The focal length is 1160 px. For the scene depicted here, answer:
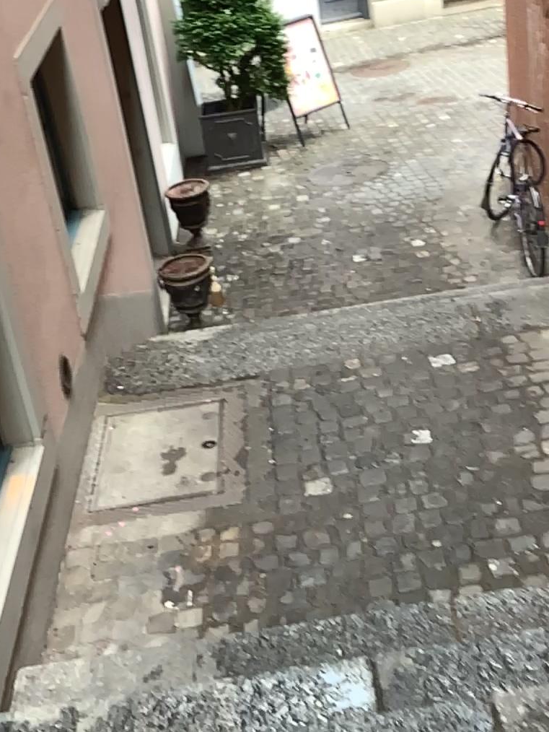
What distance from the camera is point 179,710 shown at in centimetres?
288

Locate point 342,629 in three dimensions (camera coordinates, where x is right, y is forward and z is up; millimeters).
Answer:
(192, 3324, -733)

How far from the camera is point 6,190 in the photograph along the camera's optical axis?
13.2 feet

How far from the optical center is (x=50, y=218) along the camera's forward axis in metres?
4.71

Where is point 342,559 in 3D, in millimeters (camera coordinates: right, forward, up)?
(221, 3804, -619)

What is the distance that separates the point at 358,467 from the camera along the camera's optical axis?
4339 mm

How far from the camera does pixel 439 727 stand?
8.44 ft

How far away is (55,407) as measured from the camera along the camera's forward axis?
4.46 meters

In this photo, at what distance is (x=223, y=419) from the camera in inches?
191

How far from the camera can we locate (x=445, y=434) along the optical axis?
445 cm

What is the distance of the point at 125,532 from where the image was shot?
4.15 metres
